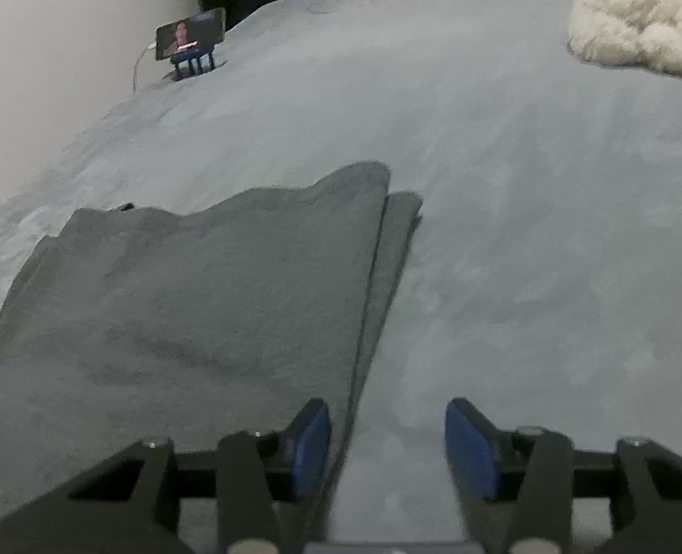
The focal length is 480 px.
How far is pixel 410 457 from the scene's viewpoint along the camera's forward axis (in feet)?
0.524

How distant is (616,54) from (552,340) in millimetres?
430

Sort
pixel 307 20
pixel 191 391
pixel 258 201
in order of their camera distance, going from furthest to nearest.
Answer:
pixel 307 20, pixel 258 201, pixel 191 391

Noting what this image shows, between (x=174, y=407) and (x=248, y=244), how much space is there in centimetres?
10.7

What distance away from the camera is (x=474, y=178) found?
0.974ft

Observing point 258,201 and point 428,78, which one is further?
point 428,78

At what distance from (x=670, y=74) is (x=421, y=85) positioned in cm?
28.0

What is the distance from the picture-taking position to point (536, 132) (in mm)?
333

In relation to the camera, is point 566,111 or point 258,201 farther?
point 566,111

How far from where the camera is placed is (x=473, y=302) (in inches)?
8.36

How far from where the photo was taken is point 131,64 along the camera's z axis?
1.663m

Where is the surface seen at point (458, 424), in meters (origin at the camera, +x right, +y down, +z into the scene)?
(0.031, 0.039, 0.120)

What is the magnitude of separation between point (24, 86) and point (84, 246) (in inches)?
50.57

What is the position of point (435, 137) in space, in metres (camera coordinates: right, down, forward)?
(0.072, -0.110, 0.359)

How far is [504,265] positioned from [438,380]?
76mm

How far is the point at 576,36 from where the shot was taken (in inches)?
18.88

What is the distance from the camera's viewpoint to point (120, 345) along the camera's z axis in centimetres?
24.4

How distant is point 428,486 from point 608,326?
0.341ft

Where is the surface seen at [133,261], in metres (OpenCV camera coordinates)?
(-0.142, -0.012, 0.305)

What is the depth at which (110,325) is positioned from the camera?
0.257m

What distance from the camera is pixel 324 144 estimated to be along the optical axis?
396 mm

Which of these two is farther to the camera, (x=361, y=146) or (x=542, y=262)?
(x=361, y=146)

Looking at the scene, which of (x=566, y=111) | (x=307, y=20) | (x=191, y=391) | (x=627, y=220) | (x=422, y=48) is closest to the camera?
(x=191, y=391)
